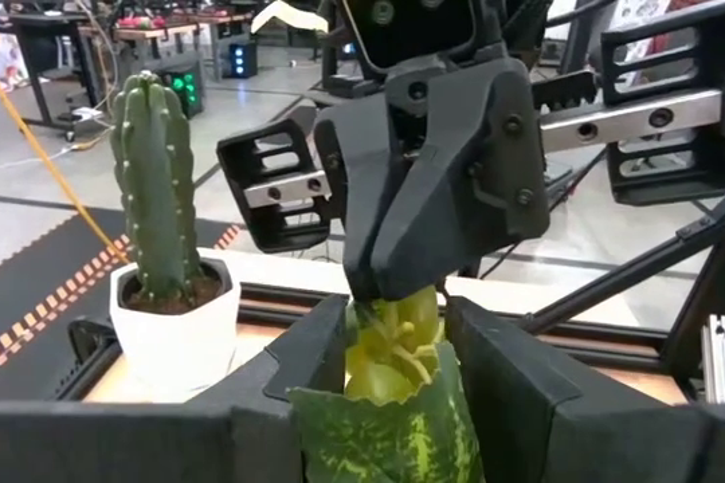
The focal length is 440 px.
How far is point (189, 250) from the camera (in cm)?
45.1
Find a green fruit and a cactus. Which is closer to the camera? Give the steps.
Green fruit: at (377, 384), depth ≈ 10.1 cm
Cactus: at (152, 149), depth ≈ 36.3 cm
Comparison: 10.1 < 36.3
Closer to the camera: green fruit
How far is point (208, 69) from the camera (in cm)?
559.9
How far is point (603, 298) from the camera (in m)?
0.53
